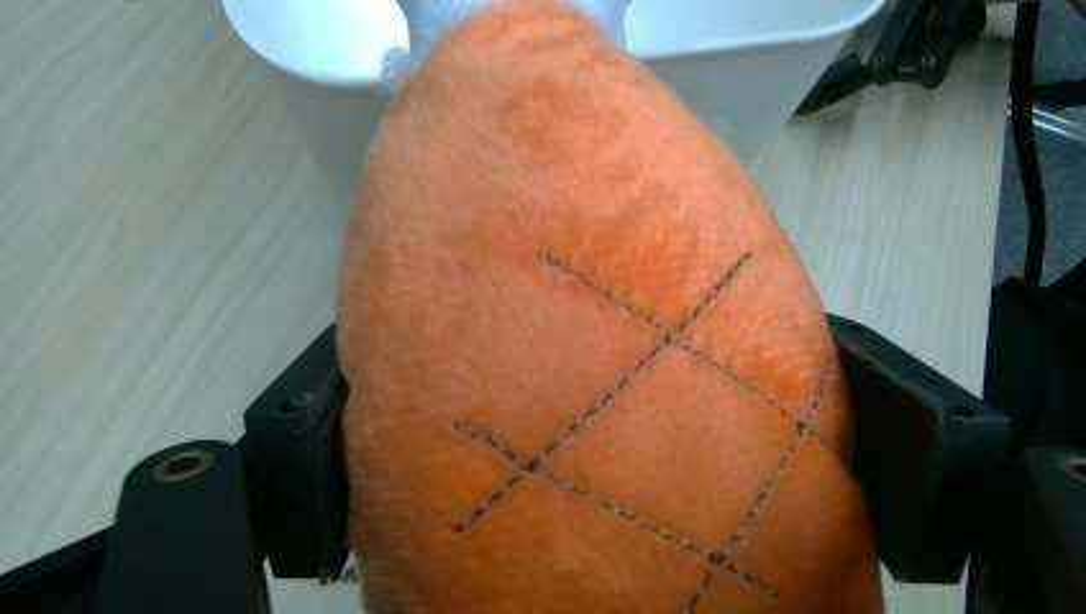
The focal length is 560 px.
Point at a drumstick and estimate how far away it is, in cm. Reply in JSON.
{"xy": [577, 372], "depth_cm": 6.4}
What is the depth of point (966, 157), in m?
0.322
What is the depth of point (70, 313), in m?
0.254
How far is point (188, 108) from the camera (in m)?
0.296
